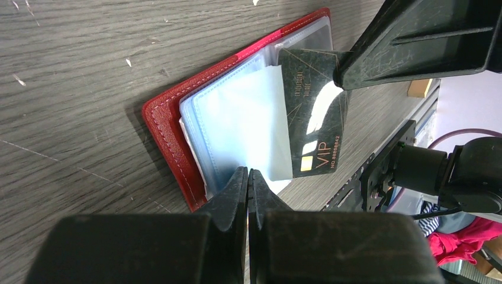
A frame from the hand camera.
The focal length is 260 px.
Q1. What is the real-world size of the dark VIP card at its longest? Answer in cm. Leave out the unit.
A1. 8.3

